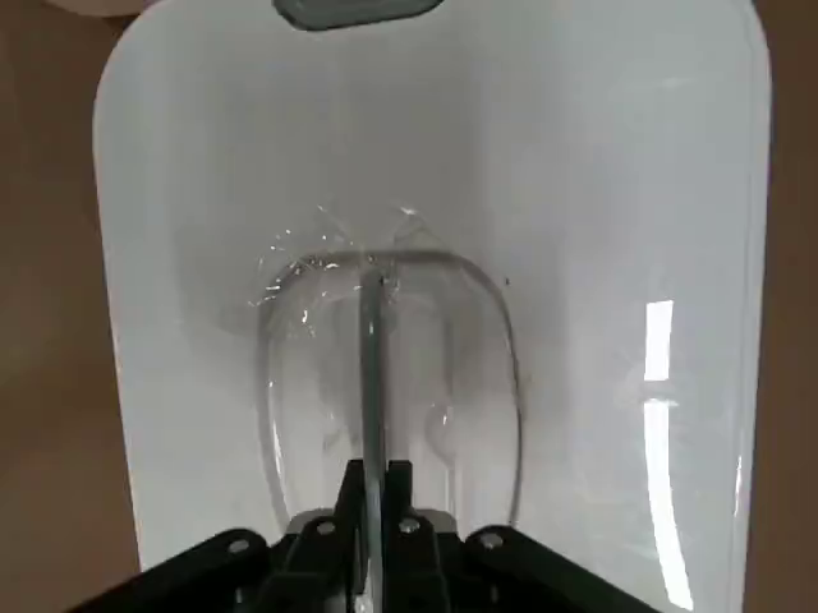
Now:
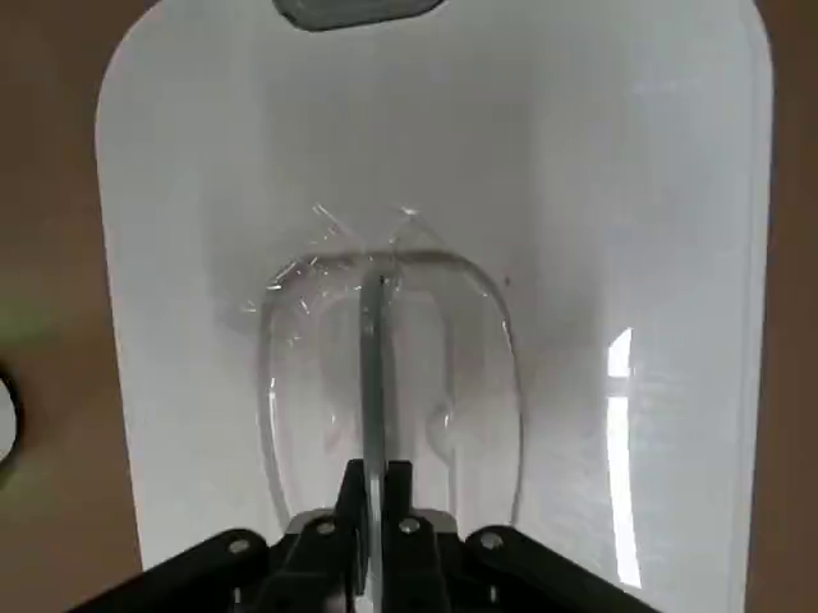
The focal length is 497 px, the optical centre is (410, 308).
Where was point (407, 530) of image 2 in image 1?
on the gripper
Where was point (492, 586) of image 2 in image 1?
on the gripper
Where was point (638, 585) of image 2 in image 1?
hidden
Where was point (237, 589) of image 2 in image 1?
on the gripper
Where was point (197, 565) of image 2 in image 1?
on the gripper
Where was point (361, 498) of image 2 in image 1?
on the gripper
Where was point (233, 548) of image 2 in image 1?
on the gripper
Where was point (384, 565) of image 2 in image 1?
on the gripper
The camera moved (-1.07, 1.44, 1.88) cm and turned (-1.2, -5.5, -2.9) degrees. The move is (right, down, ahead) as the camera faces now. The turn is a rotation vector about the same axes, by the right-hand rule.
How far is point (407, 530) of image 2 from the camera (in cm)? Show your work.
Match in image 1: it moves with the camera, so can't triangulate
Depth ≈ 10.6 cm
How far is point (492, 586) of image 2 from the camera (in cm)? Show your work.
Match in image 1: it moves with the camera, so can't triangulate
Depth ≈ 9.6 cm
